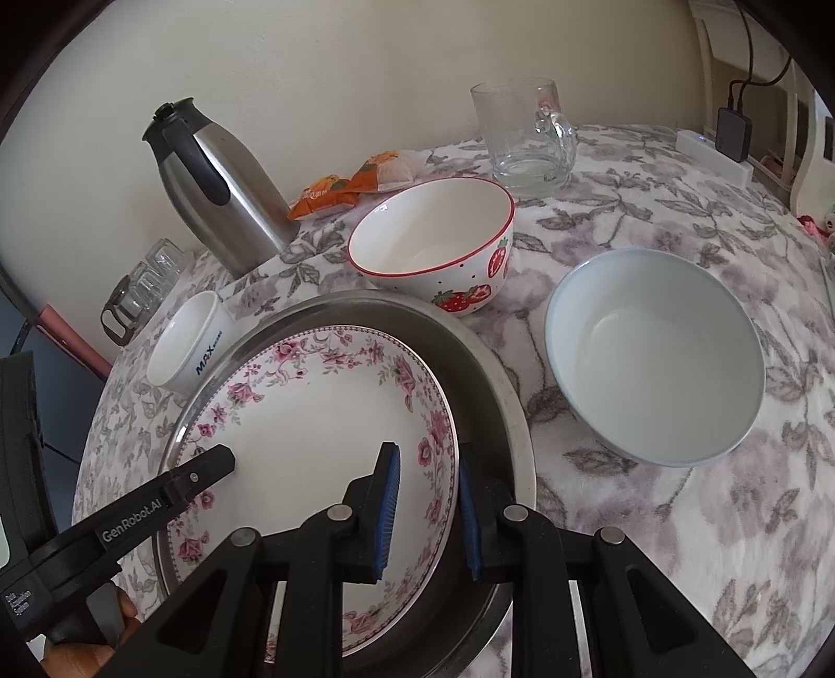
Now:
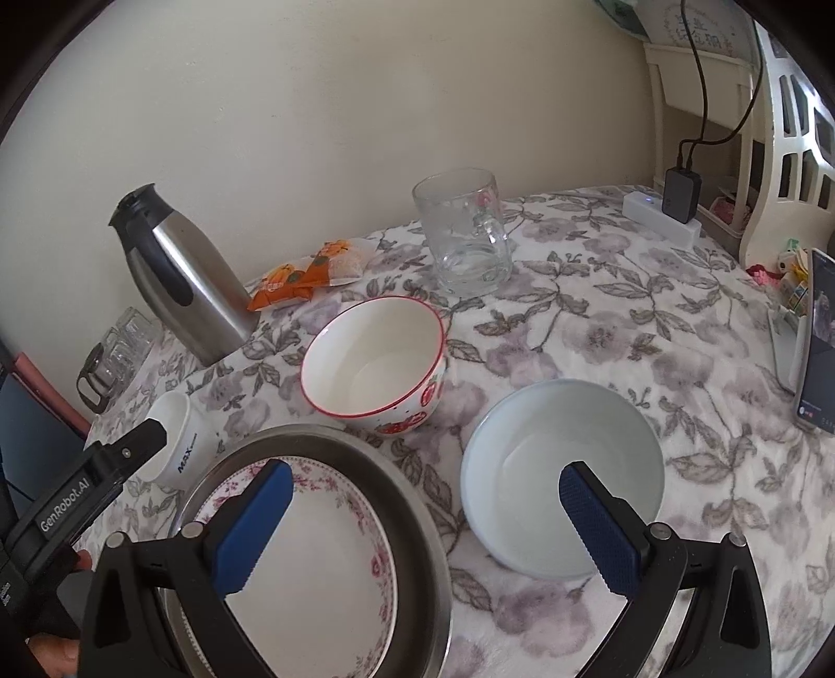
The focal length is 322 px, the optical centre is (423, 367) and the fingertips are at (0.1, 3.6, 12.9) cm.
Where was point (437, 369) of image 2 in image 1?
[507, 233]
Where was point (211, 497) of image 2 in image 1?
[227, 383]
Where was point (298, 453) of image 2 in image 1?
[339, 322]
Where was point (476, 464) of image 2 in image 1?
[561, 320]
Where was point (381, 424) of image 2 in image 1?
[441, 292]
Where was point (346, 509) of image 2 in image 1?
[392, 384]
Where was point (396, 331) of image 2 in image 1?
[460, 211]
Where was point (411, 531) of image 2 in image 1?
[477, 396]
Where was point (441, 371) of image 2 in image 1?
[511, 241]
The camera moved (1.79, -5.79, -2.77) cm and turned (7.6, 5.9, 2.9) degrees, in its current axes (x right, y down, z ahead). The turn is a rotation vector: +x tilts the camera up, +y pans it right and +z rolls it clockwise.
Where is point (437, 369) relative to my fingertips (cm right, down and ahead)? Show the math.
Same point in image 1: (507, 233)
Lens distortion: too large to triangulate
Depth by eye ≈ 20.7 cm
Right of the camera = (x − centre x) × depth ÷ focal length = (437 − 423) × 20.7 ÷ 322 = 0.9 cm
Down from the camera = (y − centre y) × depth ÷ focal length = (369 − 367) × 20.7 ÷ 322 = 0.1 cm
Offset = (right, down, depth) − fingertips = (0.9, 0.1, 20.7) − (0.1, 3.6, 12.9) = (0.8, -3.5, 7.8) cm
Would closing now pinch that exact spot? no
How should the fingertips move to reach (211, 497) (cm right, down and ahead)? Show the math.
Same point in image 1: (227, 383)
Lens distortion: too large to triangulate
Depth by eye ≈ 19.6 cm
Right of the camera ≈ -16.6 cm
Down from the camera ≈ 10.1 cm
Offset = (right, down, depth) − fingertips = (-16.6, 10.1, 19.6) − (0.1, 3.6, 12.9) = (-16.7, 6.5, 6.7) cm
Would closing now pinch that exact spot? no
